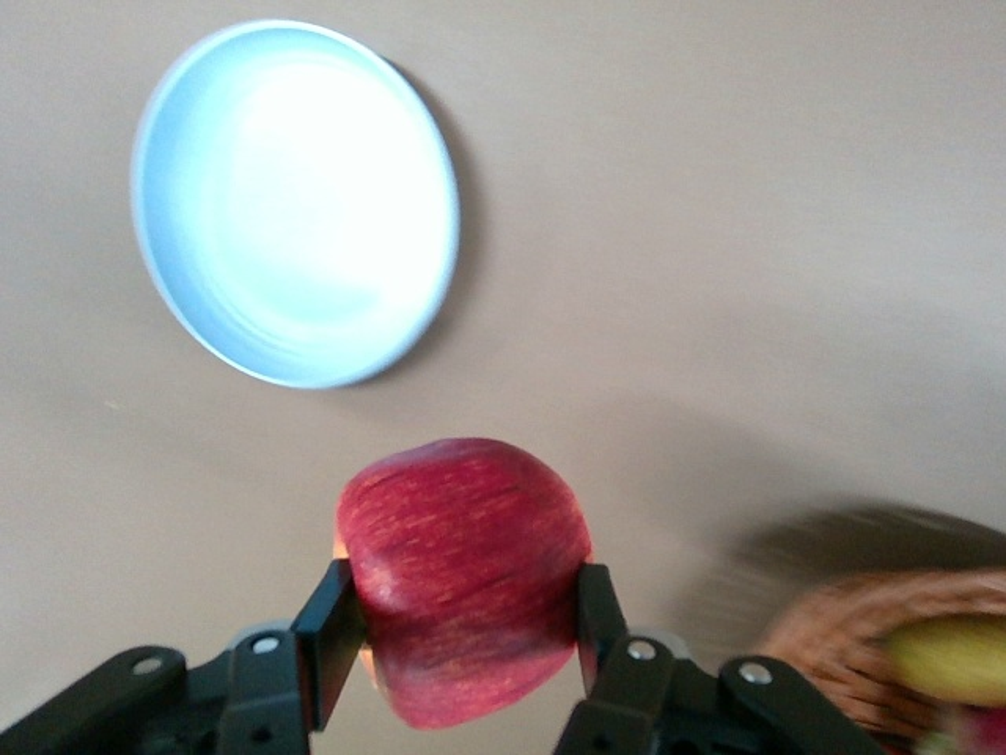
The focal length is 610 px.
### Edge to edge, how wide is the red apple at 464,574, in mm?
I'd say 56 millimetres.

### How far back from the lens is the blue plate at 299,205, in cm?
I'd estimate 35.7 centimetres.

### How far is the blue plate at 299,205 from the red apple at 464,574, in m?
They're about 0.293 metres apart.

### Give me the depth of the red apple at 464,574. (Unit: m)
Looks like 0.130 metres.

